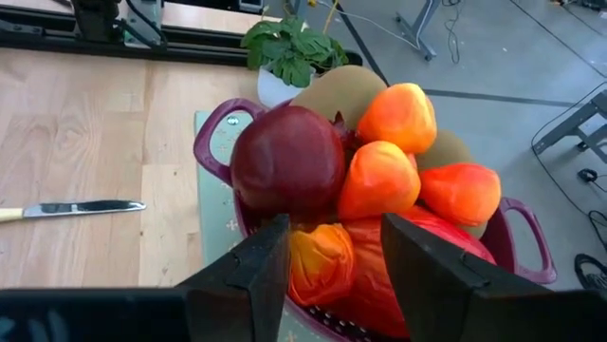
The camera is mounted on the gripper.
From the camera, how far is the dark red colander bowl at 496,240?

About 16.5 cm.

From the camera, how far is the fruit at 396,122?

About 12.6 cm.

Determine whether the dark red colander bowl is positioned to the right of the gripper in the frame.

Yes

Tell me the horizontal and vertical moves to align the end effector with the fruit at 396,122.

You'd go 2.7 cm to the right and 3.1 cm up.

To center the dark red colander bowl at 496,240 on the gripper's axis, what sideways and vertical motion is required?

Aligning the claw with the dark red colander bowl at 496,240 in the gripper's own frame takes 9.3 cm to the right and 3.7 cm down.

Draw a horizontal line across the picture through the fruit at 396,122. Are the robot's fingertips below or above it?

The robot's fingertips appear below the fruit at 396,122 in the picture.

